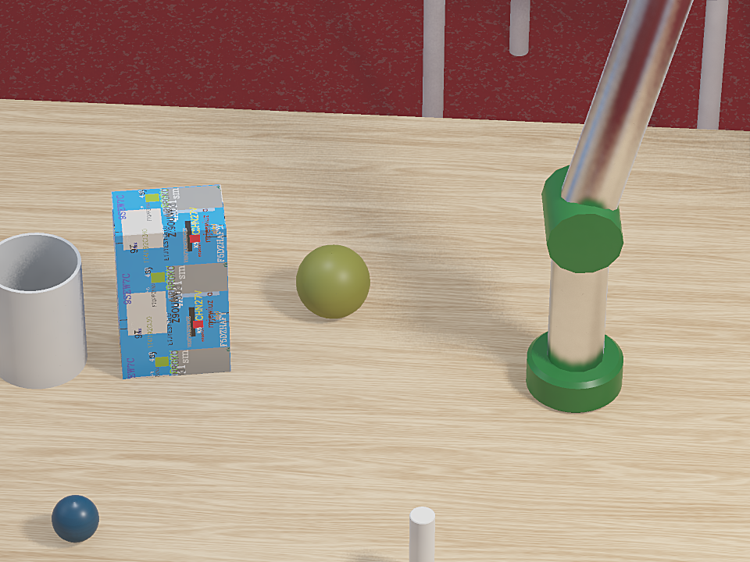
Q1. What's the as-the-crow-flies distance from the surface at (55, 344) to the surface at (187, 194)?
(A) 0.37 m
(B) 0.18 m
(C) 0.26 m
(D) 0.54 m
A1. B

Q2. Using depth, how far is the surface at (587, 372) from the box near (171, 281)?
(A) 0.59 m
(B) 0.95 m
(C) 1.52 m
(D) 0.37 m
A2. D

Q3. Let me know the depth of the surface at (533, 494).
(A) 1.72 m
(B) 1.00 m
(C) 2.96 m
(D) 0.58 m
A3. C

